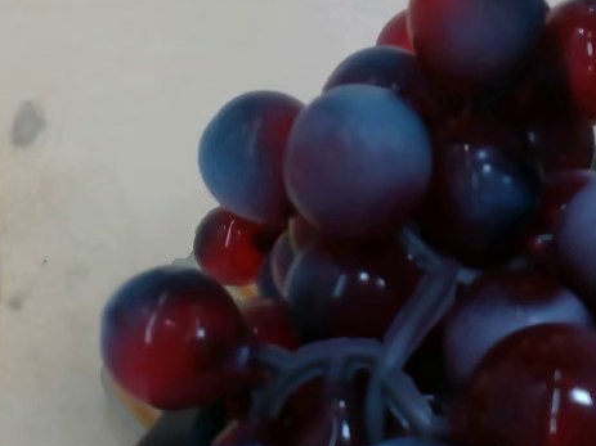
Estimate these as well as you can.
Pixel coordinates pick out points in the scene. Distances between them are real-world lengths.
**What is the Euclidean distance between point (x=265, y=76) and point (x=66, y=399)?**
19.0 cm

**Please tell me whether point (x=265, y=76) or point (x=358, y=257) is farther from the camera.**
point (x=265, y=76)

**How much distance separates the camera from point (x=384, y=9)?**
39.2 cm

**Point (x=384, y=9) is how far from point (x=358, y=257)?**
30.7 cm

**Is point (x=364, y=276) in excess of 5 cm from the lens? Reply YES or NO.**
YES

**Work out how far point (x=66, y=399) is from the camera's viewpoint.**
39.2 cm

